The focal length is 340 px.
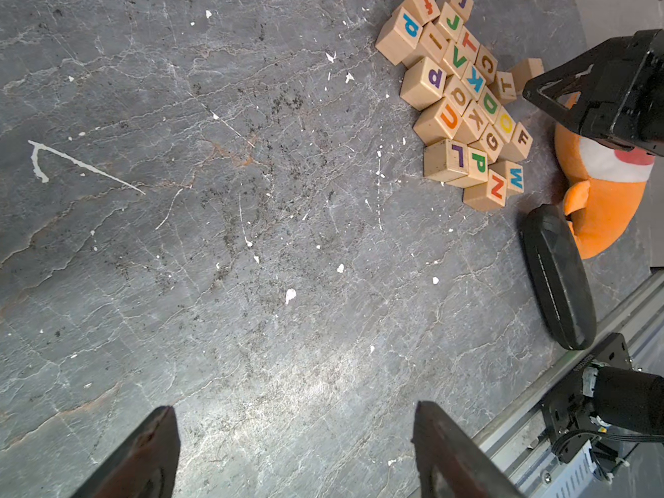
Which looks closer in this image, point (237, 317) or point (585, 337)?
point (237, 317)

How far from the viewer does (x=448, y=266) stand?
1.203 feet

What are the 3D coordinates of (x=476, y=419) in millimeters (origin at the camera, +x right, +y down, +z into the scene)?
(143, 160, 367)

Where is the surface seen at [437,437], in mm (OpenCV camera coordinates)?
(23, 39, 80)

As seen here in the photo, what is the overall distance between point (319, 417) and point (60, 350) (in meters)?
0.186

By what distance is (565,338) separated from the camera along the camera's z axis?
0.428m

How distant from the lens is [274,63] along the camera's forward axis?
277 mm

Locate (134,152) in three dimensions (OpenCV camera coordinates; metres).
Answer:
(-0.135, -0.061, 0.215)

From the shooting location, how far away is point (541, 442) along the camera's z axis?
41.8cm

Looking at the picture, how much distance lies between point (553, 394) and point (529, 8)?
0.484m

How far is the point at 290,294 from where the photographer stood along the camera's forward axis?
26.8cm

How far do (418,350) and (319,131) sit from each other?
0.692 ft

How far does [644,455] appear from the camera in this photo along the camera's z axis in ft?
1.760

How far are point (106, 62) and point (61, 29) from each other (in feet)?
0.098

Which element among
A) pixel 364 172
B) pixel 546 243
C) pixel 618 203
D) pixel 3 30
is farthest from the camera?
pixel 618 203

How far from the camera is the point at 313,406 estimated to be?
10.68 inches

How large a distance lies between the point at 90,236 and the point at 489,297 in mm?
383

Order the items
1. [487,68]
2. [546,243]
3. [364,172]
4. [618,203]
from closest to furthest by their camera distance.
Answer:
[364,172] → [487,68] → [546,243] → [618,203]

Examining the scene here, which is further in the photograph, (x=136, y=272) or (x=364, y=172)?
(x=364, y=172)

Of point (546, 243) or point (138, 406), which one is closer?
point (138, 406)

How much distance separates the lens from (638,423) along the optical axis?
41.9cm

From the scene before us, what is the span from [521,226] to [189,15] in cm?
41.4

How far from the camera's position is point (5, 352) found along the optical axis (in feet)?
0.566
